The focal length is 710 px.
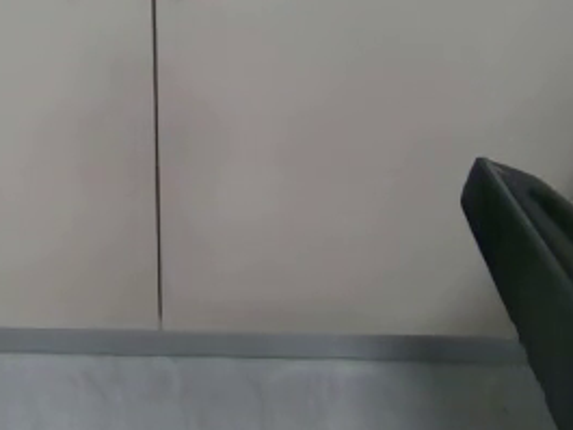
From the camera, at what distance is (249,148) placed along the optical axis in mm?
653

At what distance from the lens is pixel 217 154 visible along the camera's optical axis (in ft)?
2.142

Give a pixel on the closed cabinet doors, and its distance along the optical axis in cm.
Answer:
(331, 81), 61.7 cm

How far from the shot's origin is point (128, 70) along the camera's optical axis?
23.10 inches

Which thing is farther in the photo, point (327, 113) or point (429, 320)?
point (429, 320)

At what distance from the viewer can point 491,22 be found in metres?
0.600

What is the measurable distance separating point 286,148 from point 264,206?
71 millimetres

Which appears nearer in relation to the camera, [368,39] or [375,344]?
[368,39]

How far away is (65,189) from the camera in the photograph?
2.162ft

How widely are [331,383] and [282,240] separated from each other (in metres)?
0.253

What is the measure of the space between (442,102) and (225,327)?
34.7cm

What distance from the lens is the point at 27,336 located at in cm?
84.9

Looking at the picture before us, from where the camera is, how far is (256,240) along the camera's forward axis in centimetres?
72.9

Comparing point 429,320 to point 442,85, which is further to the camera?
point 429,320

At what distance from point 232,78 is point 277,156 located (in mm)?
93

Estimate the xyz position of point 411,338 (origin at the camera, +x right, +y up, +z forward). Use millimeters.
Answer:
(154, -154, 922)

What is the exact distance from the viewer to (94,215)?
68.5cm

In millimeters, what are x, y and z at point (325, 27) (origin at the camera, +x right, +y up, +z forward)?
(31, 152, 583)
